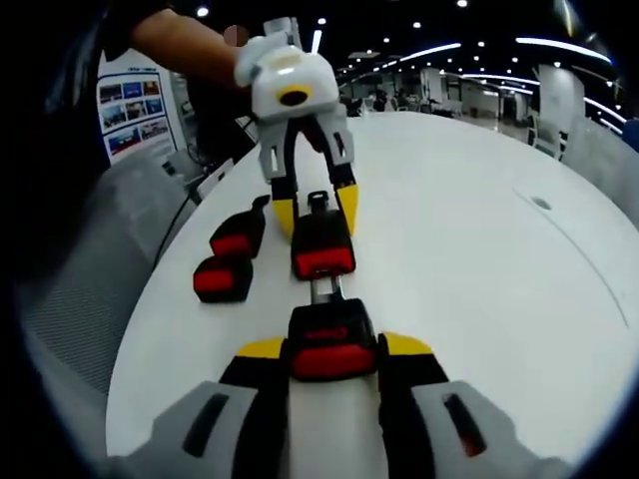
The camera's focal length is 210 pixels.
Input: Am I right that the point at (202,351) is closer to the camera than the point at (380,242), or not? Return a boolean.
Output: True
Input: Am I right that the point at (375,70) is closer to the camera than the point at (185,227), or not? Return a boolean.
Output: False
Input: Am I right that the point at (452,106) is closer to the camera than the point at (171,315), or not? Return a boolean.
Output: False
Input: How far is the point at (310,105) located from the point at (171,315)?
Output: 0.236 m.
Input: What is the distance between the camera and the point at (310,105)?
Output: 0.146 m.
